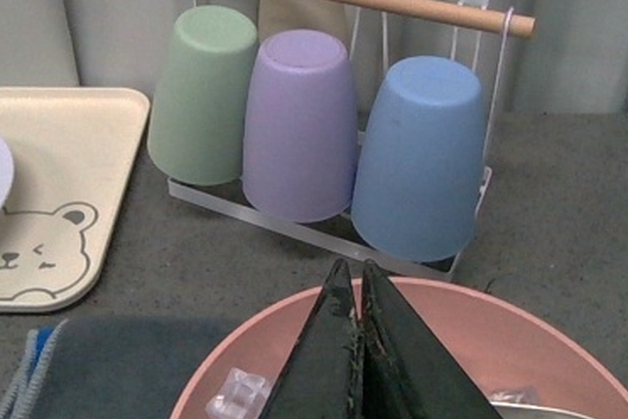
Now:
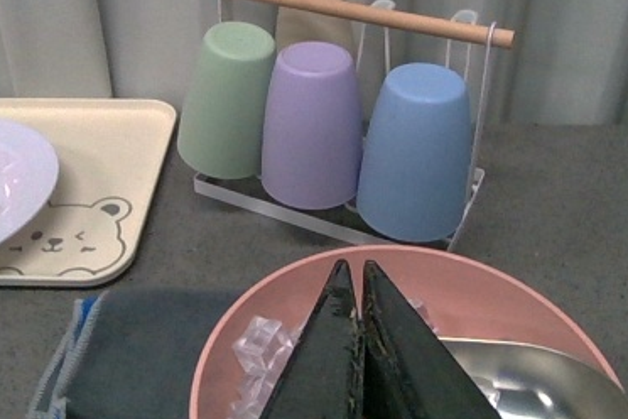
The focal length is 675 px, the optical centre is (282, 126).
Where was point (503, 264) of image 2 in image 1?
[515, 278]
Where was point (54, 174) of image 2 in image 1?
[9, 178]
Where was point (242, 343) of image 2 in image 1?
[218, 404]
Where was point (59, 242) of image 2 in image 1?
[15, 257]
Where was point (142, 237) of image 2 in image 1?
[109, 249]
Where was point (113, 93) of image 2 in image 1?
[80, 80]
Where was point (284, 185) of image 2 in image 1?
[269, 192]
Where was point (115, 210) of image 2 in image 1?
[79, 218]
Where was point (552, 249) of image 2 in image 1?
[569, 259]
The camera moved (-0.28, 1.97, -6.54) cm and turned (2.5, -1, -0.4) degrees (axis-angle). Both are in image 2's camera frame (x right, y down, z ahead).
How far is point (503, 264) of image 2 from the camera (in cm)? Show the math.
Match in image 1: (515, 278)
Lens distortion: small
With the camera's turn undone = (515, 278) rotated by (-2.5, 1, 0.4) degrees = (530, 312)
Parallax in y = 312 - 264 = 48 px
Pixels from centre = 312 - 126 = 186 px
Depth = (focal length · move down - pixels from centre · move ahead) / parallax = (675 · 1.97 - 186 · (-6.54)) / 48 = (1329.75 - (-1216.44)) / 48 = 2546.19 / 48 = 53.0 cm
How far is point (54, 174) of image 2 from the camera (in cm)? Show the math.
Match in image 1: (9, 178)
Lens distortion: small
With the camera's turn undone = (9, 178) rotated by (-2.5, 1, 0.4) degrees = (21, 205)
Parallax in x = 21 - 54 = -33 px
Pixels from centre = 21 - 282 = -261 px
Depth = (focal length · move right - pixels from centre · move ahead) / parallax = (675 · (-0.28) - (-261) · (-6.54)) / (-33) = (-189 - 1706.94) / (-33) = -1895.94 / (-33) = 57.5 cm
